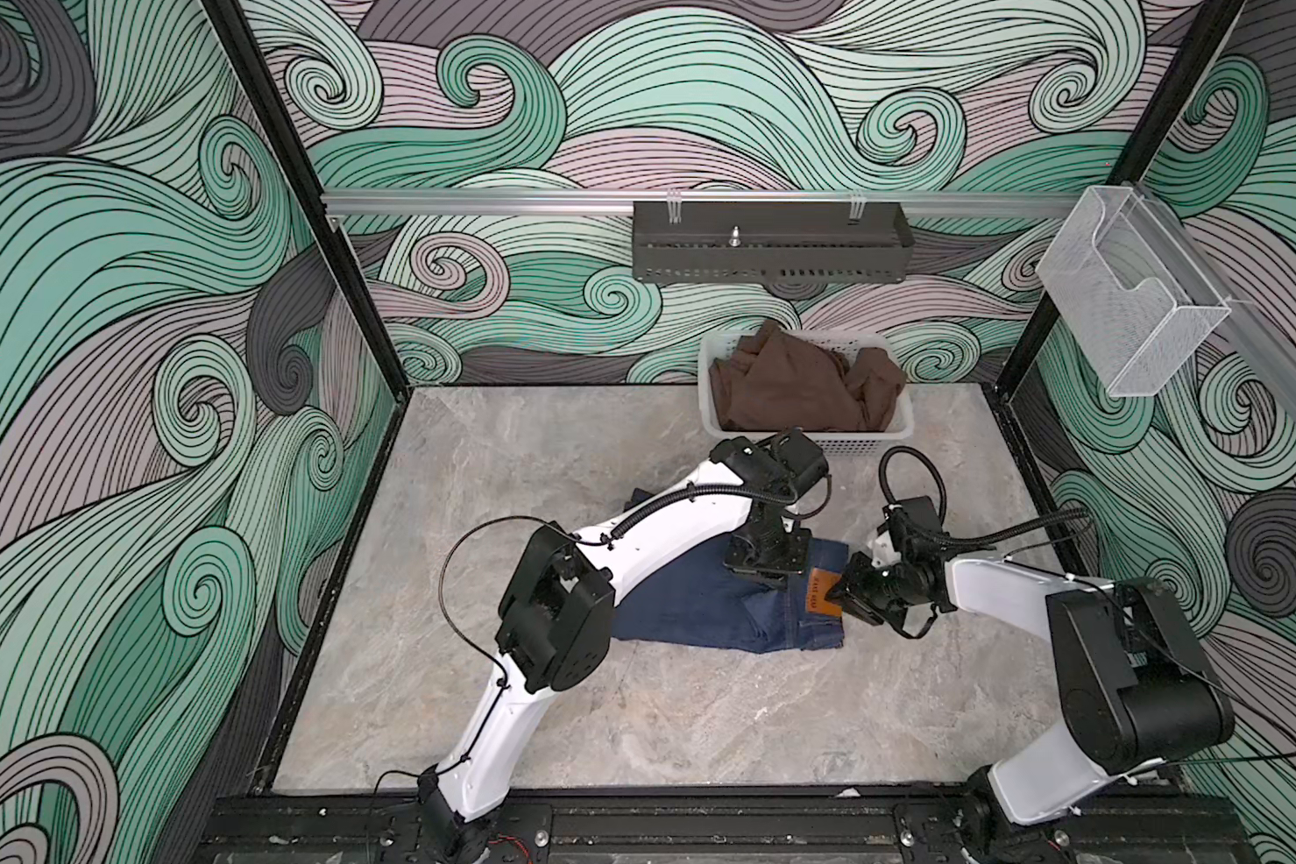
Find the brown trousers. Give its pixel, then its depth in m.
(775, 378), 1.135 m
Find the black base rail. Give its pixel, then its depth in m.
(559, 834), 0.755 m
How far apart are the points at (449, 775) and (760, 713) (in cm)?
40.3
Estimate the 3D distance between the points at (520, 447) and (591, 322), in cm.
26.5
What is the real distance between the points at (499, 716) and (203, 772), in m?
0.458
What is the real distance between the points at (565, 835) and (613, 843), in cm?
5.8
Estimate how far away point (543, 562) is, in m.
0.542
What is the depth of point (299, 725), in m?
0.842
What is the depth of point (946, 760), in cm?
81.3
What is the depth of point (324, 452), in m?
1.027
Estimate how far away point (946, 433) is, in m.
1.179
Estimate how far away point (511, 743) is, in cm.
60.8
